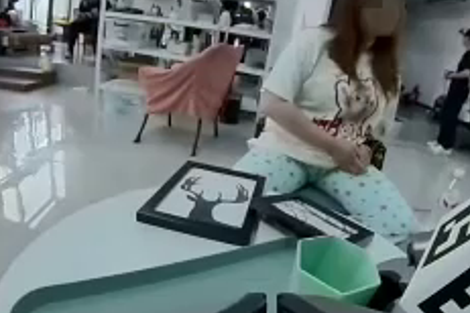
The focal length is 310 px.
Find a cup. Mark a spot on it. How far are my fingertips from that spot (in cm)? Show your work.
Where the fingertips would meet: at (290, 287), depth ≈ 11.0 cm
Cup: at (336, 267), depth ≈ 25.3 cm
Ahead = object depth − fingertip depth = 25.3 − 11.0 = 14.3 cm
Right of the fingertips ≈ 5.1 cm
Down from the fingertips ≈ 5.1 cm
Distance = √(ahead² + right² + down²) = √(14.3² + 5.1² + 5.1²) = 16.0 cm
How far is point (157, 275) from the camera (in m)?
0.286
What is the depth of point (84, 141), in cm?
214.3
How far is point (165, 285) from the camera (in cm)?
28.4
